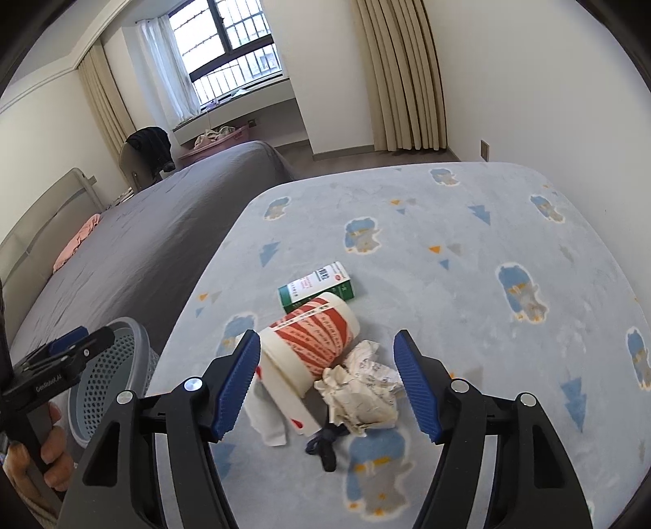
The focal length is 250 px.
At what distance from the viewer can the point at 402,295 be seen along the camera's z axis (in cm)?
26.7

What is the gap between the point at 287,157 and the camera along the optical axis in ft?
7.153

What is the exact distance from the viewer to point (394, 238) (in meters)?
0.335

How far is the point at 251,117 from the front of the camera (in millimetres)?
2138

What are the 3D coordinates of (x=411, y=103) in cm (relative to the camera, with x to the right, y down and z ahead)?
(55.9, -116.4, 130.3)

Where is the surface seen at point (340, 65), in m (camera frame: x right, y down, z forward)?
(0.091, -1.487, 1.280)

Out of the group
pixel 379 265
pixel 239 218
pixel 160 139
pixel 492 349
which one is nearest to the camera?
pixel 492 349

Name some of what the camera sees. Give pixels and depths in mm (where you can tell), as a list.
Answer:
- barred window (227, 49)
- chair (139, 160): 1423 mm

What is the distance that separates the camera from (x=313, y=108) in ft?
5.161

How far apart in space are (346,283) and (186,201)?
66.4 cm

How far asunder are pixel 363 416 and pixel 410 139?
5.945 feet

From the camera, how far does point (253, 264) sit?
37.2 cm

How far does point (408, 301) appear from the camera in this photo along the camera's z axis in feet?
0.851

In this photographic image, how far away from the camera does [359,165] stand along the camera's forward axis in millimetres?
1631

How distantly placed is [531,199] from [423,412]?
457 mm

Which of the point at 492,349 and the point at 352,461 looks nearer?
the point at 352,461

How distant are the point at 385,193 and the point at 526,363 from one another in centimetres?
35.5

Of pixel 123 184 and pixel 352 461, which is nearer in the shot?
pixel 352 461
